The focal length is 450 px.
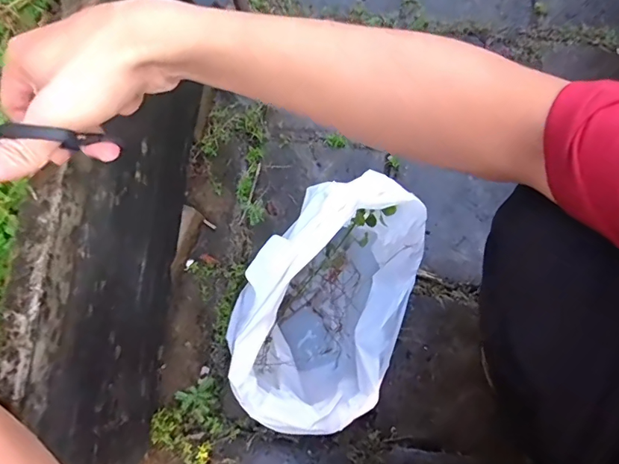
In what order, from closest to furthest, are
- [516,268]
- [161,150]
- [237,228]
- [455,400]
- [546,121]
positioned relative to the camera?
[546,121] < [516,268] < [161,150] < [455,400] < [237,228]

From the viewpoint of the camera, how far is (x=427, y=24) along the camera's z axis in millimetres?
731

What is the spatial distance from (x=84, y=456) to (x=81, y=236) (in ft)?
0.67

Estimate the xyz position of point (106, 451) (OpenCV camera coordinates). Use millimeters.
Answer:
(-201, 219, 464)

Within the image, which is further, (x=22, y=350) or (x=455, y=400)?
(x=455, y=400)

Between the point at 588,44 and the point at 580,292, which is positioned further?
the point at 588,44

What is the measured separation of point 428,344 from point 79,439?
0.42m

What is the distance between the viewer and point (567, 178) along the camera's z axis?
231mm

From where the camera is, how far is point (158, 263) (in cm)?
56.0

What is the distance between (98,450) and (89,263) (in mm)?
188

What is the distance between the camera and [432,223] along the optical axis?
0.65m

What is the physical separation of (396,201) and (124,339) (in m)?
0.32

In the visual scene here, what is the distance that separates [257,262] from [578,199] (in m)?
0.32

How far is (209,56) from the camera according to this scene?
0.822 ft

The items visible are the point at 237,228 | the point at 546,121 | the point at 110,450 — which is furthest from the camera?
the point at 237,228

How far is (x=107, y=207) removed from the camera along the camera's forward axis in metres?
0.43

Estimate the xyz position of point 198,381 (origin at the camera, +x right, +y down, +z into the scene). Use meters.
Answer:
(-0.151, 0.207, 0.633)

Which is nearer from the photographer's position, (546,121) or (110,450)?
(546,121)

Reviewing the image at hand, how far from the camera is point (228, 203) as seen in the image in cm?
68.7

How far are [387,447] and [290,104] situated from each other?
497mm

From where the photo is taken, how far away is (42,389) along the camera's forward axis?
34.7 cm

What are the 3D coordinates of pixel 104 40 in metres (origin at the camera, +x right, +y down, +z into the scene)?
(-0.107, -0.101, 0.246)

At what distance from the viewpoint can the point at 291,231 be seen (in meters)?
0.51
